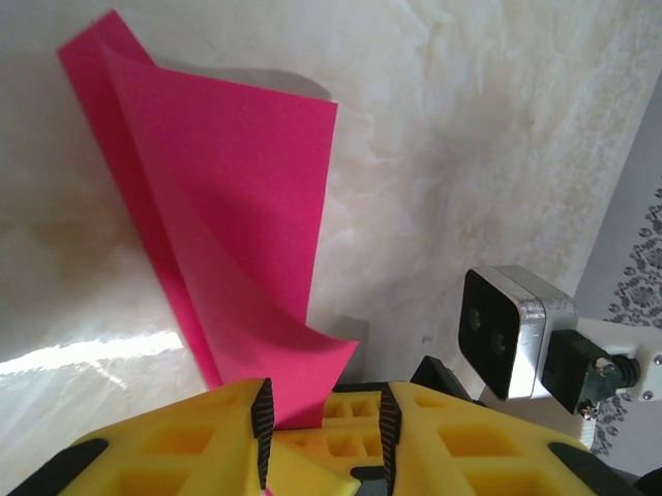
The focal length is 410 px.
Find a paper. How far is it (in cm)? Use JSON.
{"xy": [238, 207], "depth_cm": 11.5}
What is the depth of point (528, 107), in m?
0.252
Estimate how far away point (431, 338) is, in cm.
25.7
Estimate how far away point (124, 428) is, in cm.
6.8
